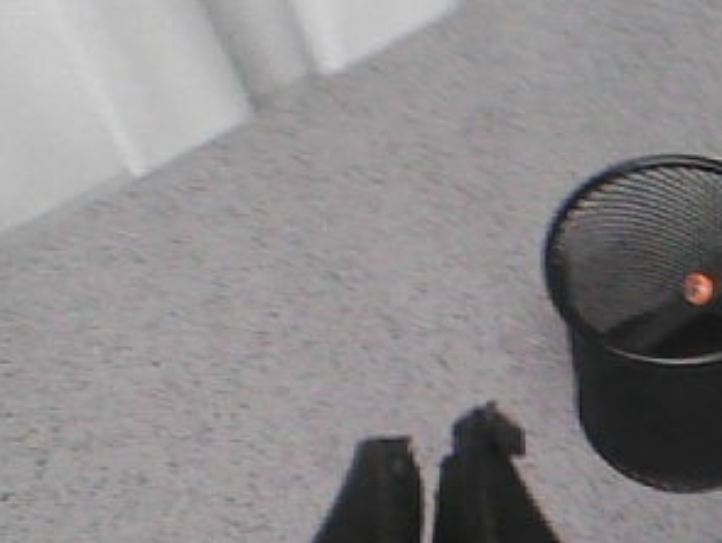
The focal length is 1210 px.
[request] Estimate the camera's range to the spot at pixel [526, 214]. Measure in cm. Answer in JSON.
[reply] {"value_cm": 55.4}
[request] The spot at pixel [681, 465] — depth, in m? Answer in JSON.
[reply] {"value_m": 0.443}
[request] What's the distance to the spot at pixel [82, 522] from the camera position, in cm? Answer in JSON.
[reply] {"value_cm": 50.7}
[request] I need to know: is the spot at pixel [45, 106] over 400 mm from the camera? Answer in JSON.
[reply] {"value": true}
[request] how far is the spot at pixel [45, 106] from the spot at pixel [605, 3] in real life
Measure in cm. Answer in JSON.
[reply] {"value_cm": 28.9}
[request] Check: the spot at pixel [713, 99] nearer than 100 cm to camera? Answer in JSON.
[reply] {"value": true}
